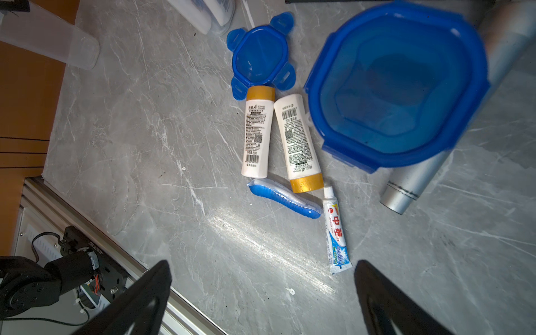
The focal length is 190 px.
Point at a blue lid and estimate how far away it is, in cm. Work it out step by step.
Location: (259, 47)
Endpoints: (232, 59), (288, 53)
Span in pixels = sqrt((288 - 232)^2 + (59 - 53)^2) = 56 px
Real span ≈ 8.6 cm
Distance = focal length * real span / span in pixels = 190 * 8.6 / 56 = 29.2 cm
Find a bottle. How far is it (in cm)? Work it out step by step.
Location: (261, 94)
Endpoints: (245, 130), (270, 132)
Span in pixels = sqrt((270 - 245)^2 + (132 - 130)^2) = 25 px
Real span ≈ 3.5 cm
Distance = focal length * real span / span in pixels = 190 * 3.5 / 25 = 26.6 cm
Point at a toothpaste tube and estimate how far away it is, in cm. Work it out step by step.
Location: (337, 251)
Endpoints: (323, 190), (341, 270)
Span in pixels = sqrt((341 - 323)^2 + (270 - 190)^2) = 82 px
Real span ≈ 10.0 cm
Distance = focal length * real span / span in pixels = 190 * 10.0 / 82 = 23.2 cm
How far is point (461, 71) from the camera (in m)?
0.094
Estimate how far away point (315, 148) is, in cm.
25.9
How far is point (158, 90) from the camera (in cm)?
34.6
